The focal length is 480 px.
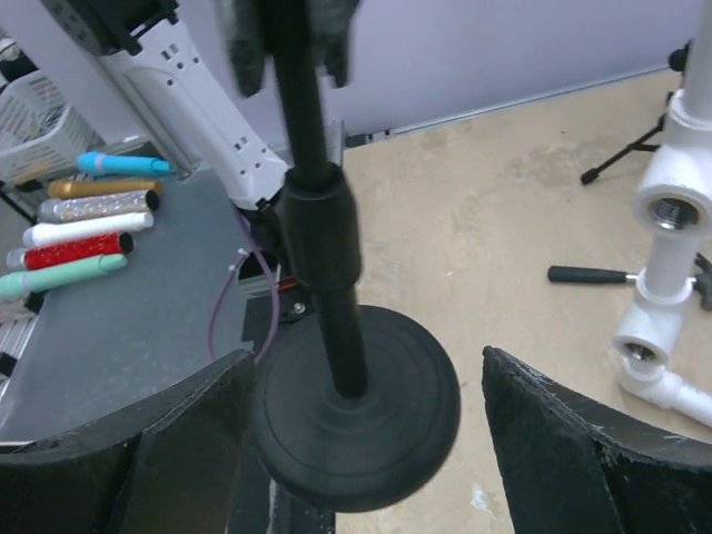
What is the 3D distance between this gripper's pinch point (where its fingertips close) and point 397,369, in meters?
0.11

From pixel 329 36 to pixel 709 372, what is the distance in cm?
50.5

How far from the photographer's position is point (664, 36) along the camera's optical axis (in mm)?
704

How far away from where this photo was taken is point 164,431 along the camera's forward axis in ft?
0.27

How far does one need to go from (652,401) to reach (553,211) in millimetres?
259

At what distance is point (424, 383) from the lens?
0.25m

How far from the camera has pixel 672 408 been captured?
0.43 meters

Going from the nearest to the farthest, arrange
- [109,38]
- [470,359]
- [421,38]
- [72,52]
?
[109,38]
[470,359]
[421,38]
[72,52]

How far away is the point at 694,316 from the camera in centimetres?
47.3

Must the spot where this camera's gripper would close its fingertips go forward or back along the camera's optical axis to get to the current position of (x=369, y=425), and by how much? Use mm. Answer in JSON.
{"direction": "forward", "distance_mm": 85}

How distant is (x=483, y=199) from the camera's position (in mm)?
650

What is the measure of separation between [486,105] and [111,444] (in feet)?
2.72

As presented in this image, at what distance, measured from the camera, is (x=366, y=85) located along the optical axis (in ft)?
2.58

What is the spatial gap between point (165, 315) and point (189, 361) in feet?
0.33

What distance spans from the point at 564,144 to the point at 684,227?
1.581ft

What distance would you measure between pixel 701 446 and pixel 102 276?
0.86m

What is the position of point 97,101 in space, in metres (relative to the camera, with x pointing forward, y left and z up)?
(1.040, 0.548, 0.350)

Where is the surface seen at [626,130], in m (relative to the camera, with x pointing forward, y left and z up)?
(0.642, -0.368, 0.185)

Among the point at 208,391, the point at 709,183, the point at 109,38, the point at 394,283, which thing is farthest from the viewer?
the point at 394,283

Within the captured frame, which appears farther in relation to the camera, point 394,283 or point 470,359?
point 394,283

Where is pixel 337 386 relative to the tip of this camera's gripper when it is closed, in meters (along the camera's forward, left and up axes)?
(0.082, 0.012, -0.029)

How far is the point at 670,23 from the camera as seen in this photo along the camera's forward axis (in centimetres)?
69.1

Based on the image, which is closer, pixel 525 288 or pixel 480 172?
pixel 525 288

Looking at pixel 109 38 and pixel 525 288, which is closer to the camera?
pixel 109 38

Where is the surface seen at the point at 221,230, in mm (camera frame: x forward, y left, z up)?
(766, 210, 57)

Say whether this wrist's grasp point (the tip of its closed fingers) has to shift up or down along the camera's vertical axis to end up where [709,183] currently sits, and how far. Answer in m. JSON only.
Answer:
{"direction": "up", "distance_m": 0.066}

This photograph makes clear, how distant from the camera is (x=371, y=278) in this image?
2.074 feet
